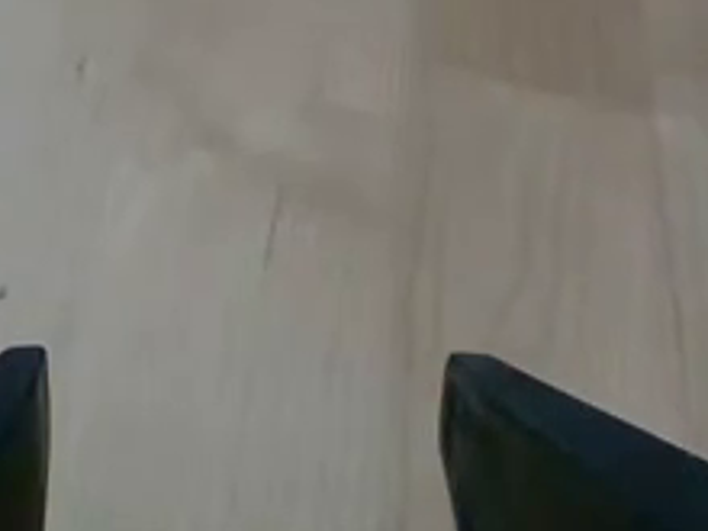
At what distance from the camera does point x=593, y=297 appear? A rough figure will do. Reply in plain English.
Looks like 18 cm.
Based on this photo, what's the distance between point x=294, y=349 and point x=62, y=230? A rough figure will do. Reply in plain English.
Roughly 4 cm.
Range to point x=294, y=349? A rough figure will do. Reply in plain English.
Depth: 16 cm.
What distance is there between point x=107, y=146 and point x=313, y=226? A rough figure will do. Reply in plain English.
My estimate is 4 cm.
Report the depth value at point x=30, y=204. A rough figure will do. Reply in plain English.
About 16 cm from the camera.
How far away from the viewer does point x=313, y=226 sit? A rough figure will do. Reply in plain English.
Point x=313, y=226 sits about 17 cm away.
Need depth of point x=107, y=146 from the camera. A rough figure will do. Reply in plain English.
I'd say 17 cm.
